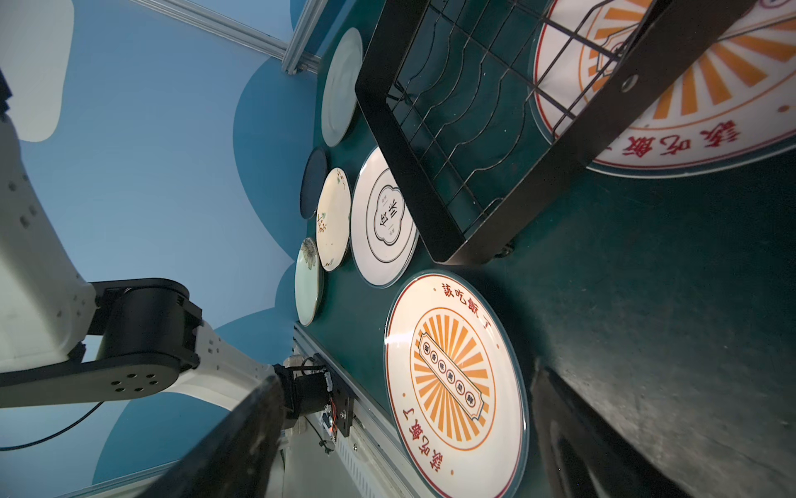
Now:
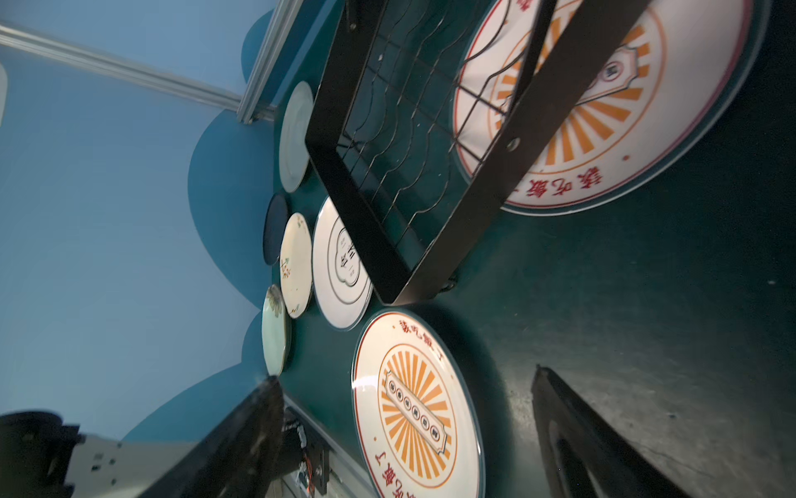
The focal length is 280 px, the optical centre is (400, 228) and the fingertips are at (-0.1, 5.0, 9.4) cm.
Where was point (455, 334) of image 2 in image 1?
[505, 304]
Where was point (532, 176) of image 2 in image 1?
[632, 133]
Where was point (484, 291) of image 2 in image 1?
[547, 261]
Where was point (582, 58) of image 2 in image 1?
out of view
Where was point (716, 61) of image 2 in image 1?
out of view
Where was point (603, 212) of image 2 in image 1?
[732, 177]
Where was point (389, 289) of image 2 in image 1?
[442, 247]
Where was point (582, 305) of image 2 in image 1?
[677, 287]
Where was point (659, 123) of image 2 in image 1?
out of view
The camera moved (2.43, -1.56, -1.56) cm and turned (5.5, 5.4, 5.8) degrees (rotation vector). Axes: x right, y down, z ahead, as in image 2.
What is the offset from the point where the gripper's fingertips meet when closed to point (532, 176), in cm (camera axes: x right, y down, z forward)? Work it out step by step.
In image 1: (632, 133)
Lens distortion: small
Without the rotation = (632, 133) rotated by (-5.5, -5.4, -5.8) degrees = (577, 148)
Disparity in x = 577 - 532 = 45 px
Pixels from centre = 577 - 400 = 177 px
Depth = (focal length * move right - pixels from centre * move ahead) / disparity = (280 * 2.43 - 177 * (-1.56)) / 45 = (680.4 - (-276.12)) / 45 = 956.52 / 45 = 21.3 cm
Right of the camera: about 9.9 cm
Down from the camera: about -3.6 cm
Offset = (right, down, depth) - fingertips = (9.9, -3.6, 21.3) - (-0.1, 5.0, 9.4) = (10.0, -8.6, 11.9) cm
Would closing now pinch that exact spot? no
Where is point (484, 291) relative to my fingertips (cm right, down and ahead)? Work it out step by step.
In image 1: (547, 261)
Lens distortion: small
Without the rotation = (547, 261) rotated by (-5.5, -5.4, -5.8) degrees = (520, 273)
Disparity in x = 520 - 484 = 36 px
Pixels from centre = 520 - 400 = 120 px
Depth = (focal length * move right - pixels from centre * move ahead) / disparity = (280 * 2.43 - 120 * (-1.56)) / 36 = (680.4 - (-187.2)) / 36 = 867.6 / 36 = 24.1 cm
Right of the camera: about 7.3 cm
Down from the camera: about 5.1 cm
Offset = (right, down, depth) - fingertips = (7.3, 5.1, 24.1) - (-0.1, 5.0, 9.4) = (7.4, 0.1, 14.7) cm
Would closing now pinch that exact spot? no
